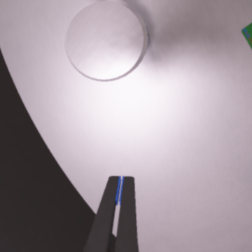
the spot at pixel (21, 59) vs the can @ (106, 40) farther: spot at pixel (21, 59)
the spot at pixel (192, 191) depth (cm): 28.4
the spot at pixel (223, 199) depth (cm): 28.7
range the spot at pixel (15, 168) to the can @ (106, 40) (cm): 57.4
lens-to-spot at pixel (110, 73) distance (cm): 17.6
